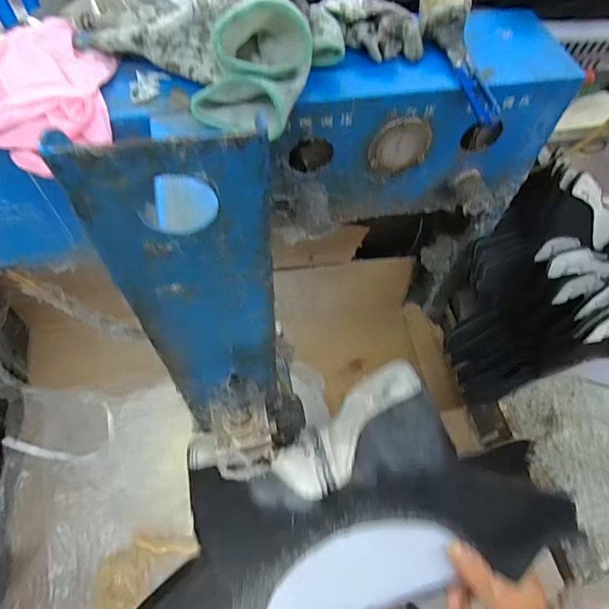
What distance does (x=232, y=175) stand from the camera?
135 mm

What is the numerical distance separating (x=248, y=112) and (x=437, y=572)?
407 mm

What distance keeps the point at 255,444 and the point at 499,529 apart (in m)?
0.235

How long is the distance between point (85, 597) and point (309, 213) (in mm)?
531

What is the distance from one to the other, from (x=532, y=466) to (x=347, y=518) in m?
0.313

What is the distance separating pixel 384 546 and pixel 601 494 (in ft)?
1.166

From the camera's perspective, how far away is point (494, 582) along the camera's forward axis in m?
0.367

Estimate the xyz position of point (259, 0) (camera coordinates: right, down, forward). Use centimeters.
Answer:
(-2.9, -19.5, 28.6)

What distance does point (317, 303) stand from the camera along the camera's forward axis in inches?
27.83

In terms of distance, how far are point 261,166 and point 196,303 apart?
78 mm

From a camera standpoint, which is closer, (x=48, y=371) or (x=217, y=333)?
(x=217, y=333)

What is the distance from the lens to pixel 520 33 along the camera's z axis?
0.406 metres

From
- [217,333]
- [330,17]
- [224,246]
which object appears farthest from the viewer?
[330,17]

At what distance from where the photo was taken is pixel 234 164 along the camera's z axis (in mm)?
132

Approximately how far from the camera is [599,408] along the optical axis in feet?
2.037

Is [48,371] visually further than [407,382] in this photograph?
Yes

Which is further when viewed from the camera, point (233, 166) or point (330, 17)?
point (330, 17)

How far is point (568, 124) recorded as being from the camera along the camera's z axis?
909 millimetres

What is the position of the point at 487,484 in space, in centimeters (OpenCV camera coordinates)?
(15.6, 15.3, 37.9)

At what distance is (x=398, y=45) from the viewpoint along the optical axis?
358 millimetres

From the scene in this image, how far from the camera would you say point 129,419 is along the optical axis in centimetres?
65.3

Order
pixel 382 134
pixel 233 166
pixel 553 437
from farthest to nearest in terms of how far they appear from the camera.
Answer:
pixel 553 437 > pixel 382 134 > pixel 233 166

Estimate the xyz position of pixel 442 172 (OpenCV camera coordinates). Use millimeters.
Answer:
(138, -132, 441)
